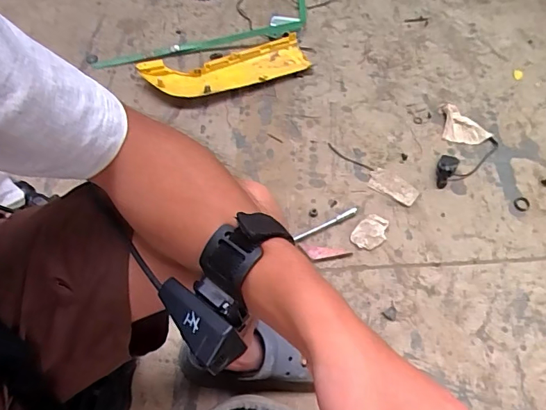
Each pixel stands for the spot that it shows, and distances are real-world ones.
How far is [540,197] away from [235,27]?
2.505 feet

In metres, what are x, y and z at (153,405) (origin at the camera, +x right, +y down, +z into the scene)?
(-0.191, 0.321, 0.721)

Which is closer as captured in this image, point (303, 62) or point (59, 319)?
point (59, 319)

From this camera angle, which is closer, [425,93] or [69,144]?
[69,144]

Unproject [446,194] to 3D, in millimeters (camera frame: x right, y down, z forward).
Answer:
(354, -21, 921)

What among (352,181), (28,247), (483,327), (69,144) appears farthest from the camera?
(352,181)

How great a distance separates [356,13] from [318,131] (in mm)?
360

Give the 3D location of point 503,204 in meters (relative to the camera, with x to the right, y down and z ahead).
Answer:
(0.472, -0.001, 0.921)

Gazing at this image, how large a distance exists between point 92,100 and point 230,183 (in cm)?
11.3

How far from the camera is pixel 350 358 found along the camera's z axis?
0.793 feet

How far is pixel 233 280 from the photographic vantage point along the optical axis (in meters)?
0.29

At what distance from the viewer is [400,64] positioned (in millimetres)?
1070

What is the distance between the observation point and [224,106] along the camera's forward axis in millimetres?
987

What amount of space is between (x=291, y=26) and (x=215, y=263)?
902mm

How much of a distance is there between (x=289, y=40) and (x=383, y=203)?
0.45 m

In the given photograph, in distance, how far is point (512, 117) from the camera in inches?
39.76

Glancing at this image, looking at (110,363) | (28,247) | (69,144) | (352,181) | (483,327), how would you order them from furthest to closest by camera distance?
(352,181), (483,327), (110,363), (28,247), (69,144)

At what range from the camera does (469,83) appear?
1.05 m

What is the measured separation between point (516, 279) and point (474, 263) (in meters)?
0.08

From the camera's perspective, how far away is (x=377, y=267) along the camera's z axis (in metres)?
0.84

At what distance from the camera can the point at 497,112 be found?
1.02 m

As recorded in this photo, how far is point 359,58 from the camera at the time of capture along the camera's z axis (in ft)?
3.47

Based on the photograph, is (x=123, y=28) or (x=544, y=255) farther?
(x=123, y=28)
